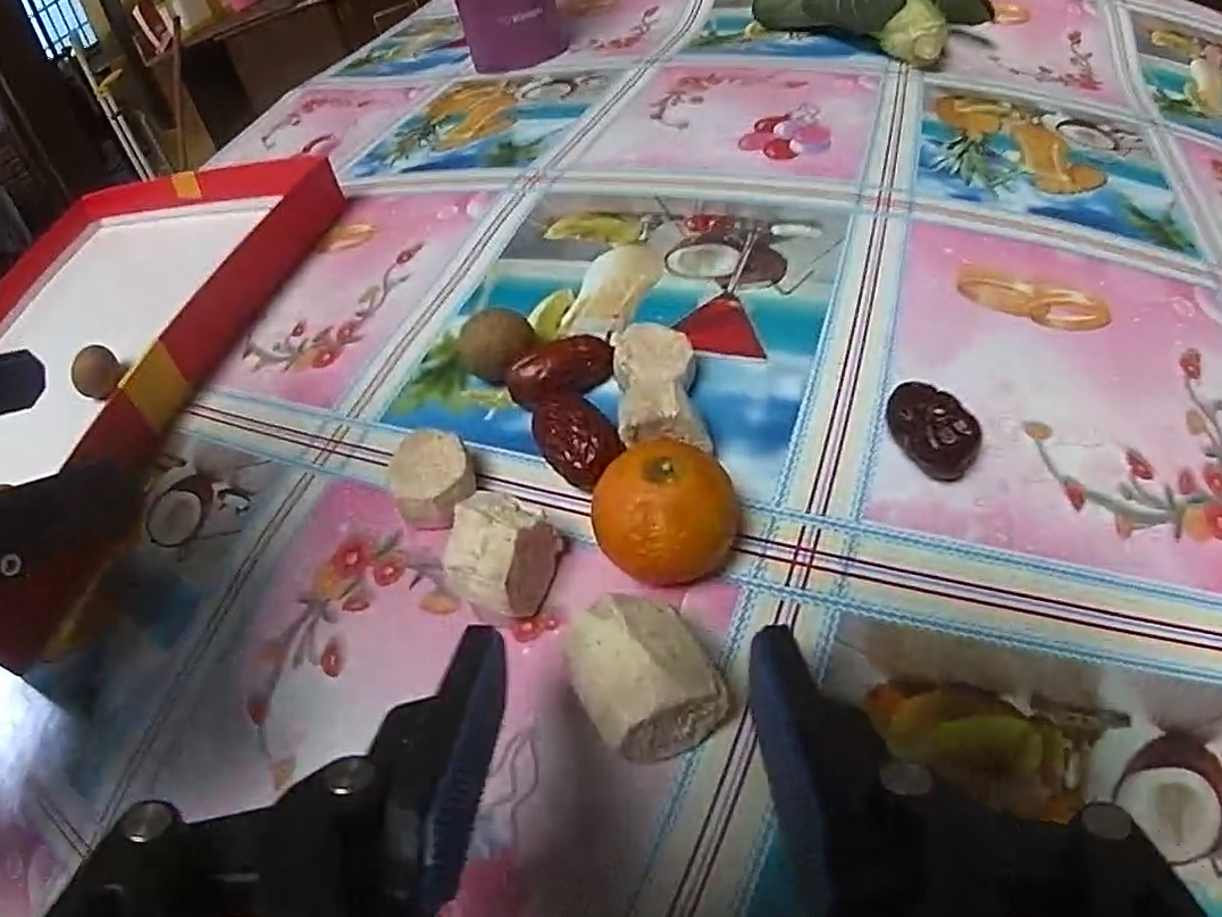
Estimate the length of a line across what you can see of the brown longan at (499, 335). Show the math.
True size: about 2.2 cm
Edges: (466, 369), (521, 315)
Size in pixels = sqrt((521 - 466)^2 + (369 - 315)^2) = 77 px
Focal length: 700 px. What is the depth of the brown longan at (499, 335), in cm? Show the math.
Depth = focal length * true size / size in pixels = 700 * 2.2 / 77 = 20.0 cm
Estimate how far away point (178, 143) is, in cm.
165.4
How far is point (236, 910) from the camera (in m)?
0.061
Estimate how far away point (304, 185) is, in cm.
26.8
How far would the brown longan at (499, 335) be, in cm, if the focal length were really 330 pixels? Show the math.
Depth = focal length * true size / size in pixels = 330 * 2.2 / 77 = 9.4 cm
